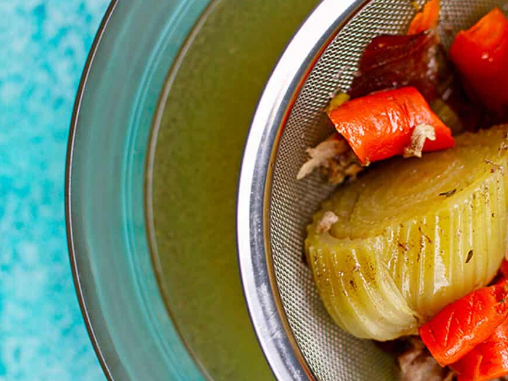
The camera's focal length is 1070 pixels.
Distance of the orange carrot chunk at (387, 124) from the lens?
318mm

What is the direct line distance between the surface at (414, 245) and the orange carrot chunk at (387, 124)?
40mm

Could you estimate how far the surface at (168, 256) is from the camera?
358mm

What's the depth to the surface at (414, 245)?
301mm

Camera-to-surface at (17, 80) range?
361mm

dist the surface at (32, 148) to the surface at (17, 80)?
23mm

